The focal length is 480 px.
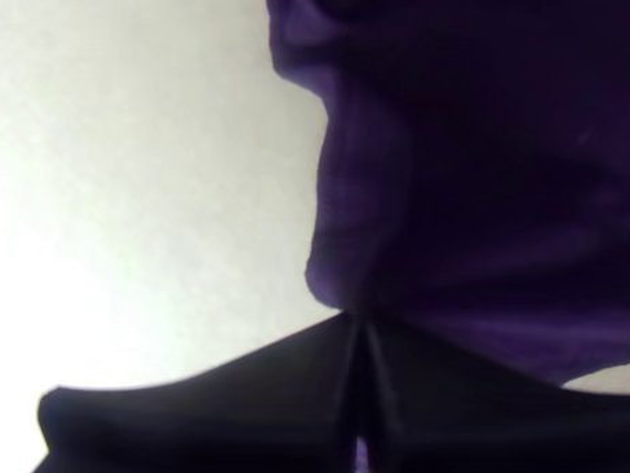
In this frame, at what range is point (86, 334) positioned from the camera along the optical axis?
0.482 feet

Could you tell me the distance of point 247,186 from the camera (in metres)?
0.144

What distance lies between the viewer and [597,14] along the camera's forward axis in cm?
13.6

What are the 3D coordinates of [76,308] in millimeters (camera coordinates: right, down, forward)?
(-81, 25, 145)

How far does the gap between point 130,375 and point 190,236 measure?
0.178ft

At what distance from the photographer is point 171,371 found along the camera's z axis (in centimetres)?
15.1

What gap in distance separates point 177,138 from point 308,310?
0.068m

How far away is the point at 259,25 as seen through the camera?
0.137 metres

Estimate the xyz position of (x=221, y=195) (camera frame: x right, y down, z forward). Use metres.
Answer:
(-0.029, -0.012, 0.144)

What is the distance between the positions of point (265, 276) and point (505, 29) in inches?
4.40

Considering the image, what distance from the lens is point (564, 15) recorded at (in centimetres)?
13.6

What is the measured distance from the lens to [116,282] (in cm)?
14.5

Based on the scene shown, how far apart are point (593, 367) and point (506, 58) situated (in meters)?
0.131

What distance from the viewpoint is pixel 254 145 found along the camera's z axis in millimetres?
143

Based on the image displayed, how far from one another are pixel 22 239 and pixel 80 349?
0.042 metres

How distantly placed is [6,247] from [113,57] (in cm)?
7.4

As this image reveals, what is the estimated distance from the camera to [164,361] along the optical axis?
0.494ft

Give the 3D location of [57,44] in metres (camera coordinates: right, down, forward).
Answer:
(-0.087, -0.061, 0.131)
